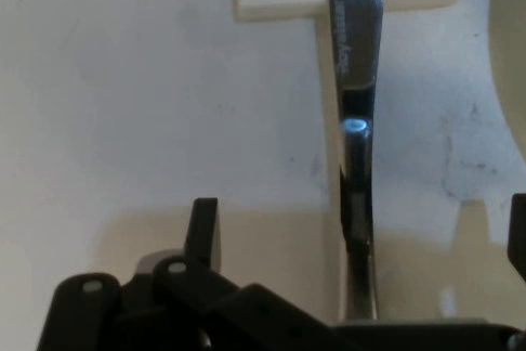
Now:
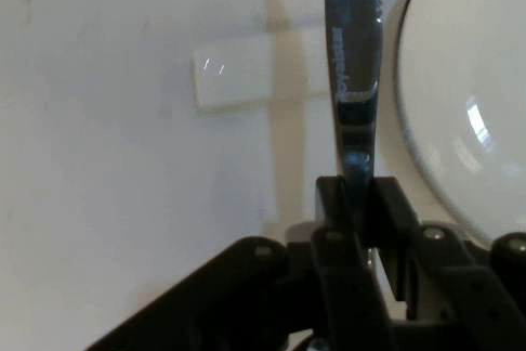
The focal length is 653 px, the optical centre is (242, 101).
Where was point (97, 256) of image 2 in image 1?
[82, 206]
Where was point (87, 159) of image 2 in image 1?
[75, 74]
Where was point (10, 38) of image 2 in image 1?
out of view
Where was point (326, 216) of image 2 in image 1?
on the gripper
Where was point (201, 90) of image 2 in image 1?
out of view
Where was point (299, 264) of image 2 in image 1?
on the gripper
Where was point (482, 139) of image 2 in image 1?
out of view
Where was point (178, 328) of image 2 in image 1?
on the gripper
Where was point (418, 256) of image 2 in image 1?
on the gripper
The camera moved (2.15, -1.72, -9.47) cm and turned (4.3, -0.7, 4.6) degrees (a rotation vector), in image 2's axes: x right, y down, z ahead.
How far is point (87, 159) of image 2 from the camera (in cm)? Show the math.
Match in image 1: (75, 74)
Lens distortion: small
Without the rotation = (75, 74) rotated by (-4.3, 0.7, -4.6) degrees = (84, 136)
Shift in y = 136 - 159 = -23 px
Pixels from centre = 136 - 101 = 35 px
Depth = (focal length * move down - pixels from centre * move ahead) / shift = (653 * (-1.72) - 35 * (-9.47)) / (-23) = (-1123.16 - (-331.45)) / (-23) = -791.71 / (-23) = 34.4 cm
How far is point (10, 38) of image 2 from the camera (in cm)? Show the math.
Match in image 1: out of view, so can't triangulate
Depth by eye: about 36.1 cm
